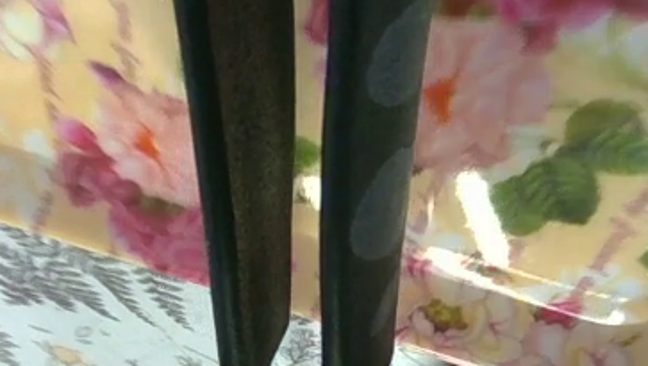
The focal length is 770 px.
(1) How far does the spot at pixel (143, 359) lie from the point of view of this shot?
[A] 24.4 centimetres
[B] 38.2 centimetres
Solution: A
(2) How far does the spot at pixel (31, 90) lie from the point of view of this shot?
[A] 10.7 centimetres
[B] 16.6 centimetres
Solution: B
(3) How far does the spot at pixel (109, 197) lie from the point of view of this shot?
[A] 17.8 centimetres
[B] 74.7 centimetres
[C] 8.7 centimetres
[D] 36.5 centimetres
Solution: A
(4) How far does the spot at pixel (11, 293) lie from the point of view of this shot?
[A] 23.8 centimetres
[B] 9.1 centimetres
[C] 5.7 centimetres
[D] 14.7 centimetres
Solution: A
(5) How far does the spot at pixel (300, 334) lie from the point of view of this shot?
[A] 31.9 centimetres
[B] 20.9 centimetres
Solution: B
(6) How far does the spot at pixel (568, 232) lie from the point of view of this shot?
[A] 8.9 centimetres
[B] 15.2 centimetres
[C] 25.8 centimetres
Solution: B
